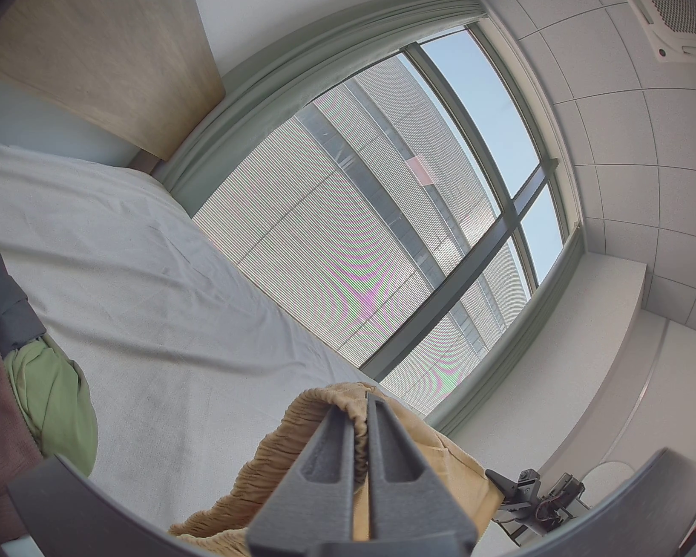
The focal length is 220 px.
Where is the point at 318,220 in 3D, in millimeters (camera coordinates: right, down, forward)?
(-153, -301, 1114)

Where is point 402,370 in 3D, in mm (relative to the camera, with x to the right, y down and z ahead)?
(366, 625, 1403)

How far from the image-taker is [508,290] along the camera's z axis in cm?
162.9

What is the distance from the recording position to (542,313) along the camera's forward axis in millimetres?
1616

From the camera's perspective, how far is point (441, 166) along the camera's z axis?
1.280 metres

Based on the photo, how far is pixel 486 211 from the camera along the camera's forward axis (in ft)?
4.876

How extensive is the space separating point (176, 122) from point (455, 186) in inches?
61.84

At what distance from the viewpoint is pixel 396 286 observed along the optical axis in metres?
1.356

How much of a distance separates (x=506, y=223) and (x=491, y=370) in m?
1.181

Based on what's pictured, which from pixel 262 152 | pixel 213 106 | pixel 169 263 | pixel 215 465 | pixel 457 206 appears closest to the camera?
pixel 215 465

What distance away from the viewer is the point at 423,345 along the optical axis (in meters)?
1.418

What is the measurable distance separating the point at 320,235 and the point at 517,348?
74.36 inches

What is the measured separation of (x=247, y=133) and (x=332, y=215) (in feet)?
1.856

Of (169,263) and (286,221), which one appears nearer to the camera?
(169,263)

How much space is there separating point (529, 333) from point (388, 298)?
4.767ft

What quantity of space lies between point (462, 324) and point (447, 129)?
139.5 centimetres

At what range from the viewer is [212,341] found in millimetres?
406

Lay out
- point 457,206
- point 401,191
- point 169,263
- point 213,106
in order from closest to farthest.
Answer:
1. point 169,263
2. point 213,106
3. point 401,191
4. point 457,206

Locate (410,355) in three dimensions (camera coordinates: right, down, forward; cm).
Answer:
(41.6, 51.6, 139.7)

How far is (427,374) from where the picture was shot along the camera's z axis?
148.9 centimetres

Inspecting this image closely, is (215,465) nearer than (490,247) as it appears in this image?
Yes

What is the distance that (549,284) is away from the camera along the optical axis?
159.3 centimetres

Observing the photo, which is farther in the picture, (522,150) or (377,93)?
(522,150)
